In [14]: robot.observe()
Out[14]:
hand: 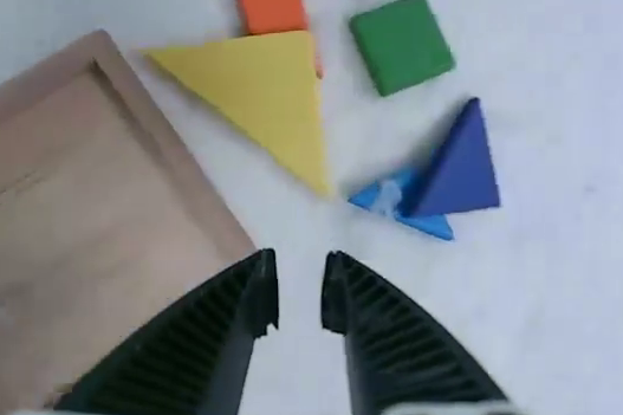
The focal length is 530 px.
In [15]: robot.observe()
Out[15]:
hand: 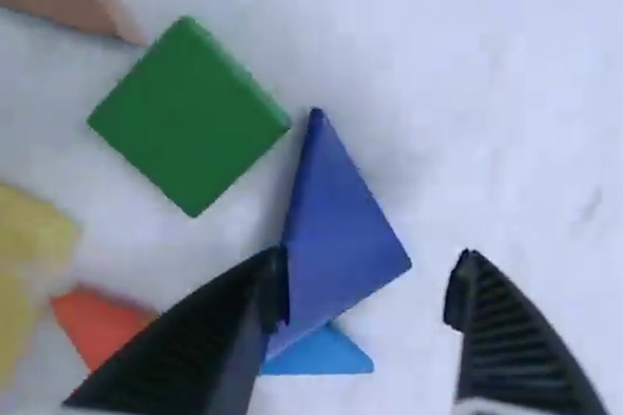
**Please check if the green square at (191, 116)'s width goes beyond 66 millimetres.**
No.

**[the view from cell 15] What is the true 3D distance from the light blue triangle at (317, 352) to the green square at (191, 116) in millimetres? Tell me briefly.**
Roughly 73 millimetres in a straight line.

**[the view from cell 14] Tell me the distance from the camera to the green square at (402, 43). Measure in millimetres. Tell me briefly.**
Approximately 225 millimetres.

